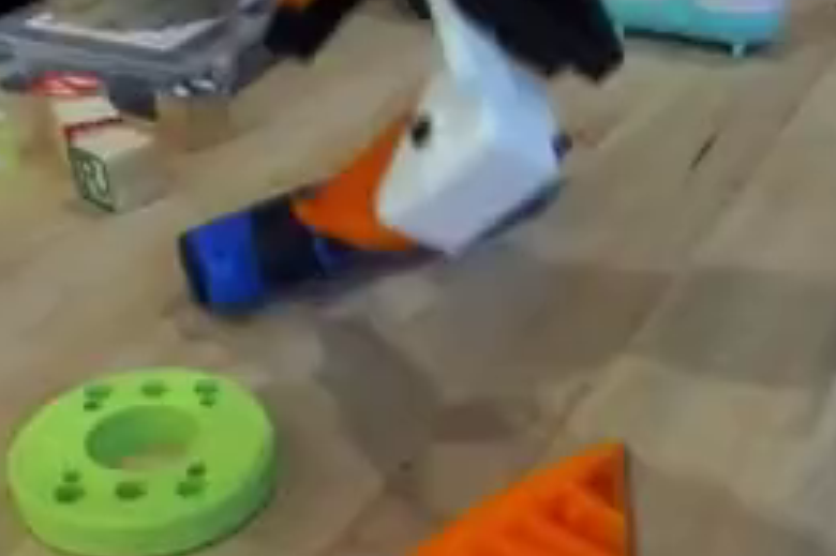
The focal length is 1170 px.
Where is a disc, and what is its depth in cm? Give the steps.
Position in the image: (146, 461)
Edge pixels: (4, 464), (274, 464)
Size in the image = 274 - 4 = 270 px
Real size ~ 8.9 cm
Distance = focal length * real size / size in the image = 1170 * 8.9 / 270 = 38.6 cm
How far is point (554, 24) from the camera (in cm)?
36.9
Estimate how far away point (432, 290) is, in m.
0.535
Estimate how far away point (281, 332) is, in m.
0.501
